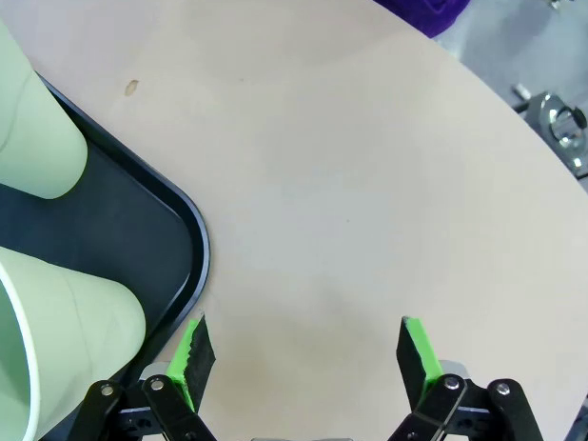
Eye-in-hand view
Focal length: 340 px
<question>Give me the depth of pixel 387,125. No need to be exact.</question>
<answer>0.29 m</answer>
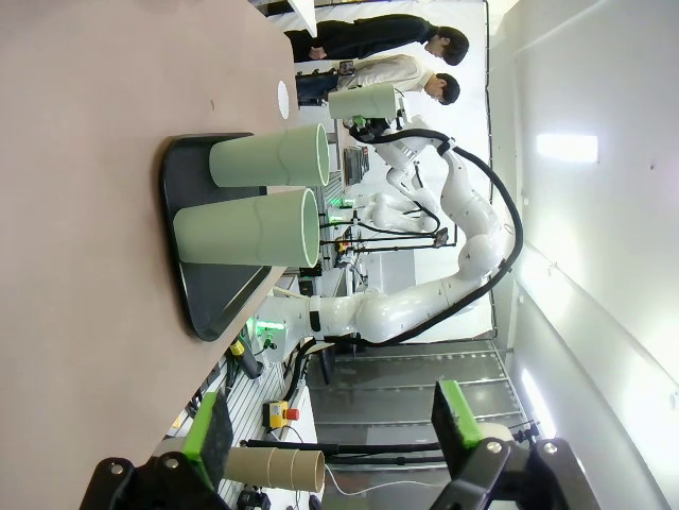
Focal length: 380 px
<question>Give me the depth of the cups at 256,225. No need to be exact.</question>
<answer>0.38 m</answer>
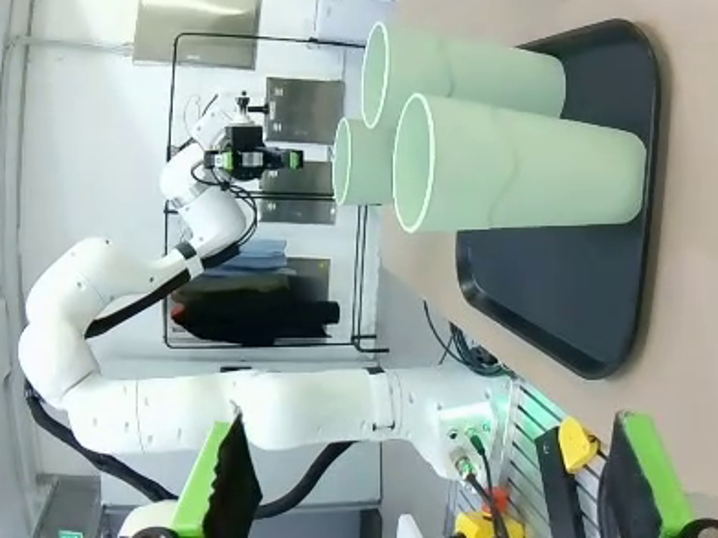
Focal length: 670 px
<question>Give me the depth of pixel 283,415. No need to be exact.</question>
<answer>0.88 m</answer>
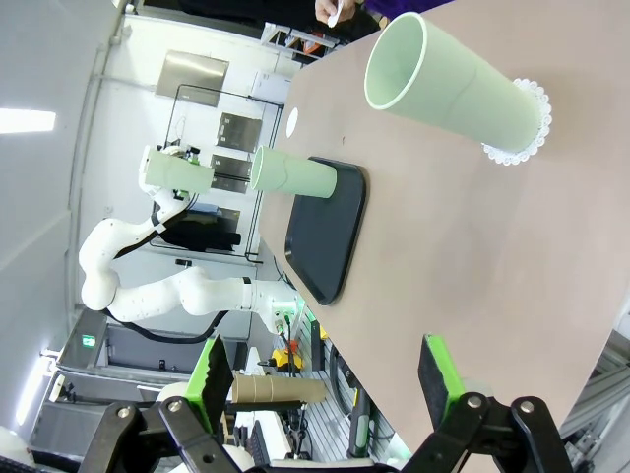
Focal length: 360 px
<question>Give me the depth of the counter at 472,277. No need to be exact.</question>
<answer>0.35 m</answer>
